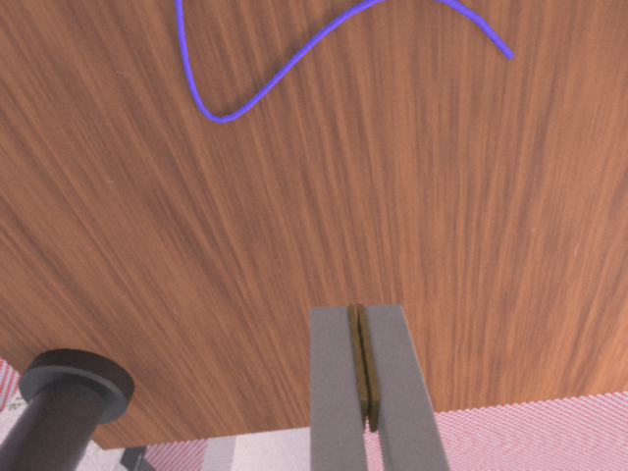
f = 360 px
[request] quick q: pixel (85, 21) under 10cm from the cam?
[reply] Nope
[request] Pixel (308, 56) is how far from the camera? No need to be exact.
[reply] 18cm
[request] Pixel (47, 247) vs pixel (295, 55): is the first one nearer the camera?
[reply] Nope
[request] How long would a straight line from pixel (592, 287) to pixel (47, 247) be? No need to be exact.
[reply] 39cm
